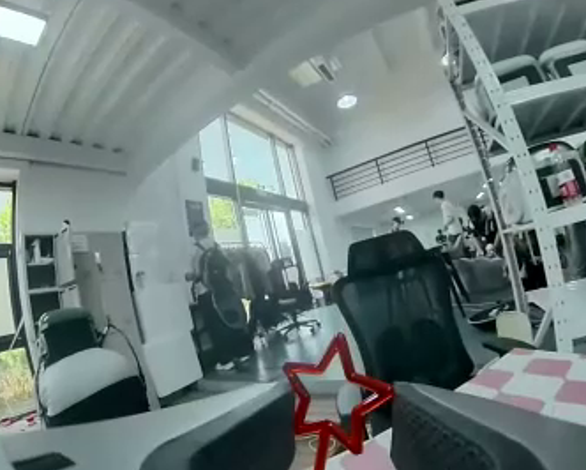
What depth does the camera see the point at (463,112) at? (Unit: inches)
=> That's 47.0 inches.
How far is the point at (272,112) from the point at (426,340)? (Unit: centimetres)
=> Roughly 587.3 centimetres in a straight line.
